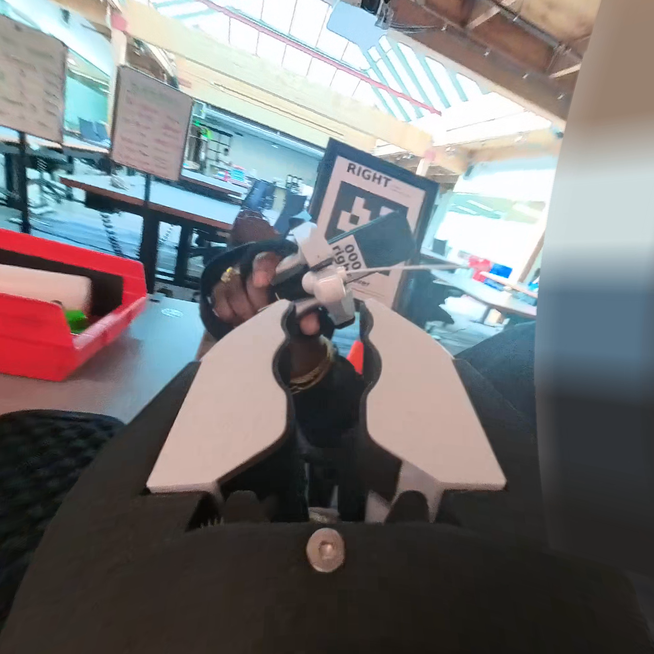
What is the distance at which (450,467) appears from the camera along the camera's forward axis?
6.5cm

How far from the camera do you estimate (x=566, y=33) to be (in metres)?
3.440

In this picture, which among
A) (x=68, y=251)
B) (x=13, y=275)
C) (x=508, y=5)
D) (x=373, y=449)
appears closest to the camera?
(x=373, y=449)

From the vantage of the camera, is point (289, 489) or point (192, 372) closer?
point (192, 372)

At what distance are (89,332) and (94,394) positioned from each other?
76mm

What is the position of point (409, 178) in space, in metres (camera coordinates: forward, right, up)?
(0.670, 0.172, 0.305)

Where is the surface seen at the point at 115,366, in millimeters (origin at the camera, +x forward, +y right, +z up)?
(429, -277, -53)

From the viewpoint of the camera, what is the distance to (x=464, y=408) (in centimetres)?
7.7

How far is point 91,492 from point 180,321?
1.914 ft

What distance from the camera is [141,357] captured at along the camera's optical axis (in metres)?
0.466

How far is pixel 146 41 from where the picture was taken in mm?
4913

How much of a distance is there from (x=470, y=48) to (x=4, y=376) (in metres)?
5.016

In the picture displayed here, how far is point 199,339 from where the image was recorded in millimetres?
563

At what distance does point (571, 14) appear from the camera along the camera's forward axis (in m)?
3.221

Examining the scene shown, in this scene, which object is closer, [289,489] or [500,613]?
[500,613]

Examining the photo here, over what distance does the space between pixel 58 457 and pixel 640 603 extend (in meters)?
0.407

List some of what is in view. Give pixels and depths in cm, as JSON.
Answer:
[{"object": "table", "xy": [144, 359], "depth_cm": 46.2}, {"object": "red bin", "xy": [27, 334], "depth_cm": 34.0}]

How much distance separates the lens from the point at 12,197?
318.6 centimetres
